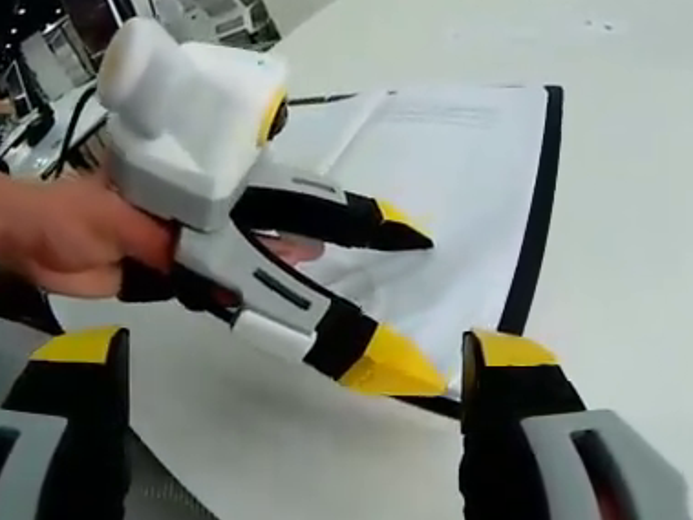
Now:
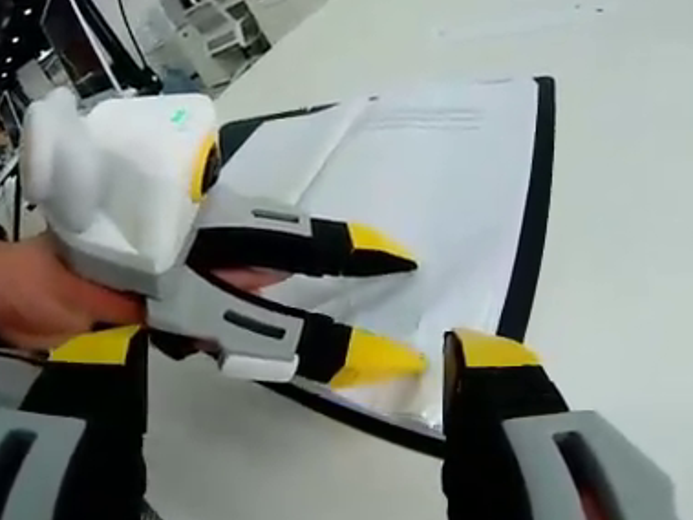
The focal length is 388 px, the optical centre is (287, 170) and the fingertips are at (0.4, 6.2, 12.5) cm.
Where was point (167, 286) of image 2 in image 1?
[217, 218]
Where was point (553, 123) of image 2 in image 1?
[559, 130]
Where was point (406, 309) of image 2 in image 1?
[425, 285]
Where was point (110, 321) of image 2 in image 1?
[138, 257]
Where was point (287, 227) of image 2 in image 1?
[325, 195]
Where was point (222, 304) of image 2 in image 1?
[253, 261]
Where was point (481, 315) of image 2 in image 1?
[487, 307]
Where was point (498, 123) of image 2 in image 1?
[509, 125]
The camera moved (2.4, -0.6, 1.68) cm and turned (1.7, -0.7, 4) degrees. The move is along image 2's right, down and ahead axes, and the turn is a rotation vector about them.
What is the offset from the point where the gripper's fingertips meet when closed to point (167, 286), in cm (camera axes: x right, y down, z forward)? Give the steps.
Same point in image 1: (217, 218)
Lens distortion: too large to triangulate
Depth ≈ 14.4 cm
Right of the camera ≈ -4.8 cm
Down from the camera ≈ 4.6 cm
Offset = (right, down, depth) - fingertips = (-4.8, 4.6, 14.4) - (0.4, 6.2, 12.5) = (-5.2, -1.6, 1.9) cm
Is that point where the fingertips would close? no
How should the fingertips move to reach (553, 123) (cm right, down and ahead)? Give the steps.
Same point in image 1: (559, 130)
Lens distortion: too large to triangulate
Depth ≈ 25.0 cm
Right of the camera ≈ 20.8 cm
Down from the camera ≈ -3.6 cm
Offset = (right, down, depth) - fingertips = (20.8, -3.6, 25.0) - (0.4, 6.2, 12.5) = (20.4, -9.8, 12.5) cm
Is that point where the fingertips would close? no
